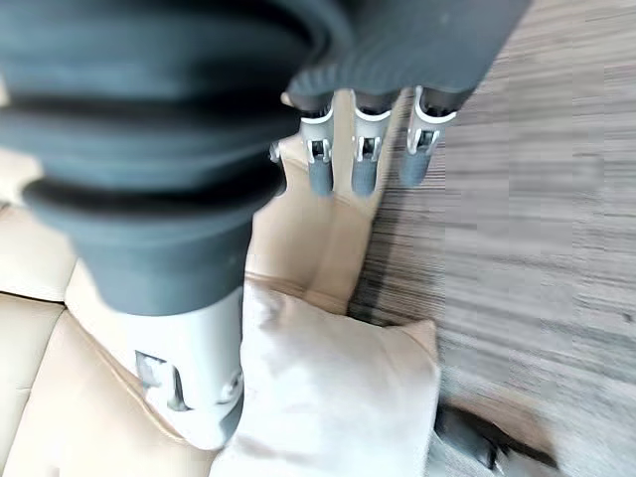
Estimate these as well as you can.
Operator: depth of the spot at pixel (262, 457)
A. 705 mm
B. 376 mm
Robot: B.
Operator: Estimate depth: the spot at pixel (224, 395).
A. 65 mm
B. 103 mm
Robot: B.
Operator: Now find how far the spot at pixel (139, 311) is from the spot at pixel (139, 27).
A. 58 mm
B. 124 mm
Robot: A.
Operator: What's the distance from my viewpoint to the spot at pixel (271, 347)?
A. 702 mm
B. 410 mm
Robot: B.
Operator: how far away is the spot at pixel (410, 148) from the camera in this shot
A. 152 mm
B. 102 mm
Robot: A.
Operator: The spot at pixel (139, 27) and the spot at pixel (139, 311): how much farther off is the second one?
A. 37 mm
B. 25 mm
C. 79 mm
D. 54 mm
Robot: A.
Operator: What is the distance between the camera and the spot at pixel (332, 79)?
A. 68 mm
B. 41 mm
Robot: A.
